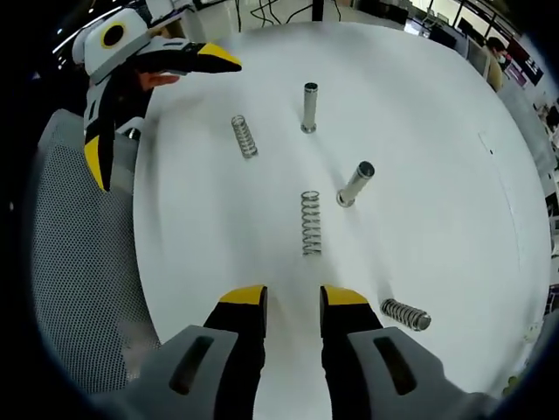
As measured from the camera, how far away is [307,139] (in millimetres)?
183

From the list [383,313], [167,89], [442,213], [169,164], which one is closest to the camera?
[383,313]

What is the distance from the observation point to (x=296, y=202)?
0.538 ft

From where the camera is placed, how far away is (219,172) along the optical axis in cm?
17.7

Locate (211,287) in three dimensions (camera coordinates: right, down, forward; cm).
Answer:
(-6.8, 7.3, 14.5)

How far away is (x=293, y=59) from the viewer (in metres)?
0.233

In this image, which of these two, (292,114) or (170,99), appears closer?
(292,114)

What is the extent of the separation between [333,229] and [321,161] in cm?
6.7

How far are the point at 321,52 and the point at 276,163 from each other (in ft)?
0.825

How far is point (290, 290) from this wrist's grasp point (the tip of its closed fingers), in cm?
1.9

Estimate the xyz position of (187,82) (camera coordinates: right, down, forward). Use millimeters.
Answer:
(-175, -216, 236)

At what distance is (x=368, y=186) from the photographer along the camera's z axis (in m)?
0.165

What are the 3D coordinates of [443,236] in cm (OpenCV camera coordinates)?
(16.9, 3.3, 14.5)

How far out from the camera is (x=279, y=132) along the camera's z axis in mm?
187

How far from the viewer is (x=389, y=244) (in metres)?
0.148

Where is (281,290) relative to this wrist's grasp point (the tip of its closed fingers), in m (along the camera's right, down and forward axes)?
(-0.008, 0.009, 0.017)

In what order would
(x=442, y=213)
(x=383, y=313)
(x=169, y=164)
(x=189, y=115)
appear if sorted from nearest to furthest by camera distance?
(x=383, y=313) → (x=442, y=213) → (x=169, y=164) → (x=189, y=115)

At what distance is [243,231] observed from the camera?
0.521ft

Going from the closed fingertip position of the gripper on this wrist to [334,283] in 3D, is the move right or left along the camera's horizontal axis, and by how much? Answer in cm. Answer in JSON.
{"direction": "right", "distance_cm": 3.5}

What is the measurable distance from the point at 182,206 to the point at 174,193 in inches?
0.85

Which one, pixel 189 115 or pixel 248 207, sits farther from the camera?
pixel 189 115

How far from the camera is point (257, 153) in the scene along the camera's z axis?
0.181 metres

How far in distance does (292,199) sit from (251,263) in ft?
0.219

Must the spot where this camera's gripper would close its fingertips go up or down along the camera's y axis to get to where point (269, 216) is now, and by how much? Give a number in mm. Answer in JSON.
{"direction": "up", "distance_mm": 53}

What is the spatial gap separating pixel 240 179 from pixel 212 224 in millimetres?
50

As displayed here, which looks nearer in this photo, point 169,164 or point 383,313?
point 383,313

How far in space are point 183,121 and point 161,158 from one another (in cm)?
6.1
